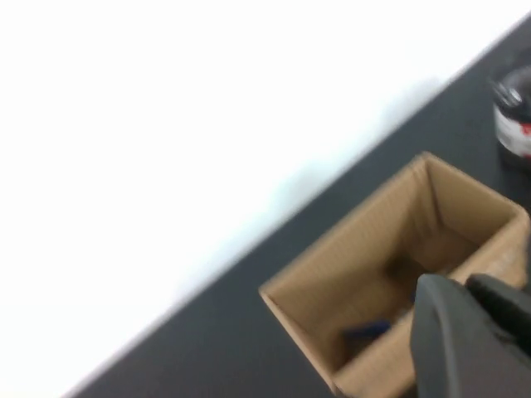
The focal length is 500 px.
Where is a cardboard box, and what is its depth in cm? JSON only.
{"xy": [390, 249], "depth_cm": 50.0}
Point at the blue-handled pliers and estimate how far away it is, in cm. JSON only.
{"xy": [365, 331], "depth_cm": 49.2}
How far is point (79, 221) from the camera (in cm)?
50.6
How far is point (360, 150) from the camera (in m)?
0.640
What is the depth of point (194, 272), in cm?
62.3
